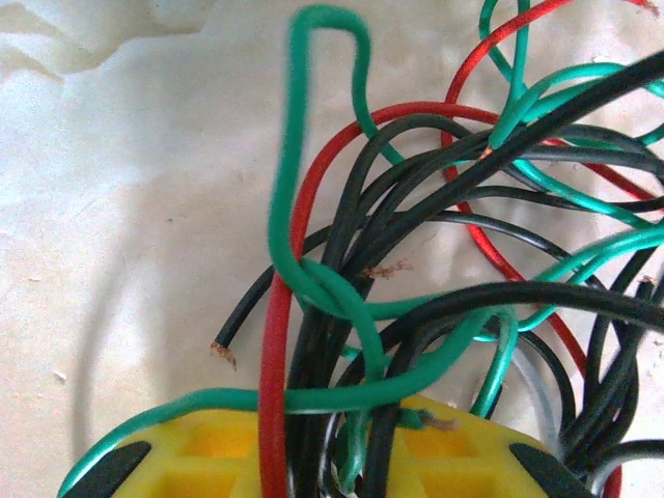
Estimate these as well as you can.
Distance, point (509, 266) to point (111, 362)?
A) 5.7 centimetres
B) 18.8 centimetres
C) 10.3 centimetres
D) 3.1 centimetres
C
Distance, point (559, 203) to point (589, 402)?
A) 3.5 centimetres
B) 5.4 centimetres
B
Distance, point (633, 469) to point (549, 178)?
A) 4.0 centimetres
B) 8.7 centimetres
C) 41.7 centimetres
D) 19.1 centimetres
B
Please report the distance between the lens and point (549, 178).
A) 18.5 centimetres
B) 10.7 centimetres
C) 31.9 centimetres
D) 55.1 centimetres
B
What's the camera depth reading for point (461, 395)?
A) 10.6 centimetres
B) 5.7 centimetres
A
